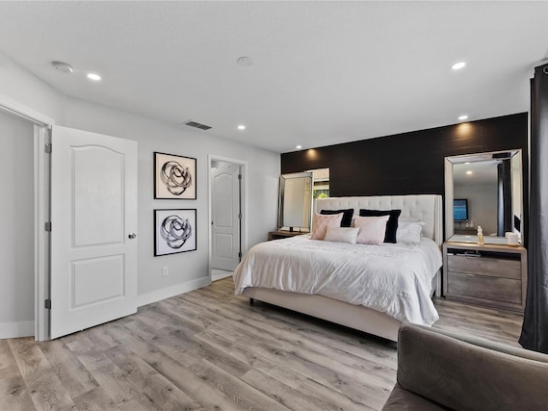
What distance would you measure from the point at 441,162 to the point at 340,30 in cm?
300

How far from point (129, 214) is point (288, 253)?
196 centimetres

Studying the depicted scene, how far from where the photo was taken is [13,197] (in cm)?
258

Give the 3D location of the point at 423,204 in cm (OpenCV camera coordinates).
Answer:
(228, -1, 383)

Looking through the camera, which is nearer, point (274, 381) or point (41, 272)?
point (274, 381)

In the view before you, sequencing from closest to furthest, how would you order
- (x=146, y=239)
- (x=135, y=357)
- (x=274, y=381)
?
(x=274, y=381), (x=135, y=357), (x=146, y=239)

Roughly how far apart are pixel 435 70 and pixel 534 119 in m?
0.93

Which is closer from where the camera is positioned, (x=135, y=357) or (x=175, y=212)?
(x=135, y=357)

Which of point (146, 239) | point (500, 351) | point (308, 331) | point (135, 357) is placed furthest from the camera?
point (146, 239)

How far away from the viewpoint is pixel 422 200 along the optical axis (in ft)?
12.6

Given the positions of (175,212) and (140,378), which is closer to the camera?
(140,378)

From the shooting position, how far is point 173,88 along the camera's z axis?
2.61m

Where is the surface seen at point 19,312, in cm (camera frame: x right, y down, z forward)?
(-252, 106, 258)

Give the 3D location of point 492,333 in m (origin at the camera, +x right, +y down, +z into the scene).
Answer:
(2.18, 1.28, 2.48)

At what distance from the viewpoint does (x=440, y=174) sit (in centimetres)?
382

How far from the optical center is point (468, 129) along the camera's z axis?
3.61m

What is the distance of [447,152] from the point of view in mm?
3771

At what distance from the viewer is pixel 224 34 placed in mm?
1790

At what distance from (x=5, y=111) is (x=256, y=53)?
6.87 feet

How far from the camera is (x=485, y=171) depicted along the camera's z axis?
11.5ft

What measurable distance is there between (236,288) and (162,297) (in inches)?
46.5

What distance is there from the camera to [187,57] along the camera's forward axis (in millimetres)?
2077

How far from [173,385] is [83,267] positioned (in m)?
1.70
